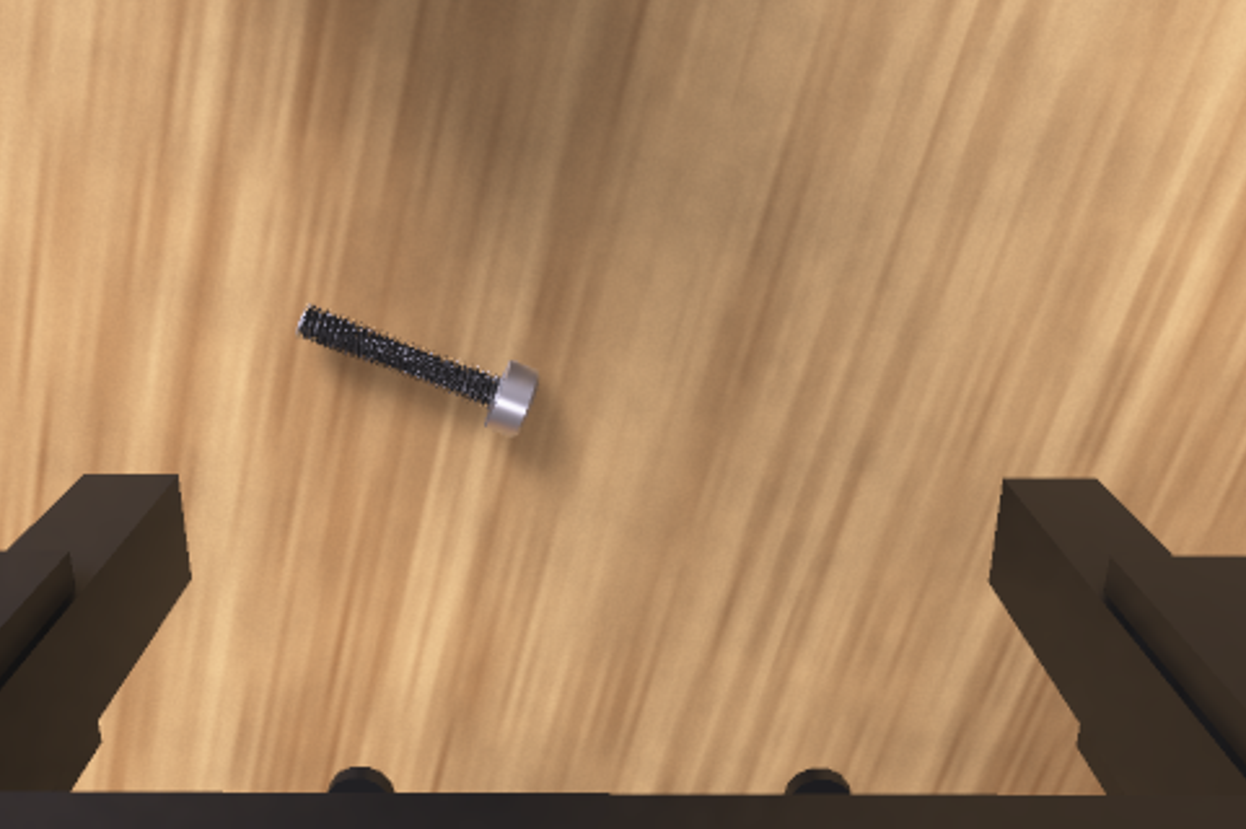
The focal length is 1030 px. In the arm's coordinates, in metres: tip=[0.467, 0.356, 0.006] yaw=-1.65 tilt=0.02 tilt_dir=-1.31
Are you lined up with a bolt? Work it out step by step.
Bolt: pixel (400, 353)
Where the gripper would land: (583, 325)
Offset right in the picture ≈ -0.037 m
Offset up in the picture ≈ -0.002 m
Picture right, in the arm's axes = (cos(yaw), sin(yaw)) = (cos(-1.65), sin(-1.65)) = (-0.079, -0.997)
Picture up, in the arm's axes = (-sin(yaw), cos(yaw)) = (0.997, -0.079)
Move = offset right * picture right + offset up * picture up = -0.037 * (-0.079, -0.997) + (-0.002) * (0.997, -0.079) = (0.001, 0.037) m
Target = tip + move = (0.467, 0.356) + (0.001, 0.037) = (0.468, 0.393) m
Distance to move = sqrt(0.001^2 + 0.037^2) = 0.037 m
Lined up (within 0.02 m)? 0.037 >= 0.02, so no
